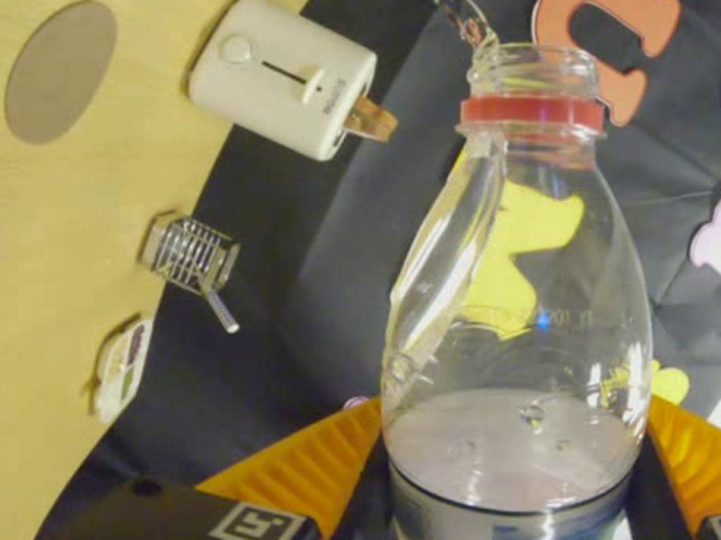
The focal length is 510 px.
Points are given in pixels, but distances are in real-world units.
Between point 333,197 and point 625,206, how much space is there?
0.586 m

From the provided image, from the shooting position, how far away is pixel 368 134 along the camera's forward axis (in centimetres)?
52.8

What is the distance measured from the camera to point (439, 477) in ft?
0.321

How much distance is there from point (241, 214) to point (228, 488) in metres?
0.766

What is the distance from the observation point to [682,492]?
7.6 cm

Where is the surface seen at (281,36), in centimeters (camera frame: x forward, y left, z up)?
(41.3, 8.2, 22.9)

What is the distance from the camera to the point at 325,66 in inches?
16.59

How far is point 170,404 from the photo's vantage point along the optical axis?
0.979 meters

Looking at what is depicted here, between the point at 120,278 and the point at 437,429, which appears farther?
the point at 120,278

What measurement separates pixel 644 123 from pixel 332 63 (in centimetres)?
73.8

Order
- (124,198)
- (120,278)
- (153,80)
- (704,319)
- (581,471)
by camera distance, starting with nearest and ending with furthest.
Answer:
(581,471)
(153,80)
(124,198)
(120,278)
(704,319)

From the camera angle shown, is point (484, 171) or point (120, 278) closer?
point (484, 171)

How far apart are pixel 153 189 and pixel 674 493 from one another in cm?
51.6

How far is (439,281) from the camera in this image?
0.325 feet

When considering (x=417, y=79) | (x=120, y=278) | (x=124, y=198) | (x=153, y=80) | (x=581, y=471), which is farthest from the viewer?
(x=417, y=79)

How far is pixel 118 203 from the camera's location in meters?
0.417

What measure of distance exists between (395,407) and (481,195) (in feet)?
0.180

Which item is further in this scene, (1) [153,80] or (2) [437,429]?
(1) [153,80]

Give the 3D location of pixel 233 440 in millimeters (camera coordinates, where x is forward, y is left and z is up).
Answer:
(1027, 291, -416)

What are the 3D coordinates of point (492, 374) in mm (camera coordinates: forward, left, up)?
(93, -24, -23)

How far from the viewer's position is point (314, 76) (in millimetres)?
418

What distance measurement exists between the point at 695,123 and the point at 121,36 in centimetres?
106.3

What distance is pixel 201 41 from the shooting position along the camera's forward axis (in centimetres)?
39.7
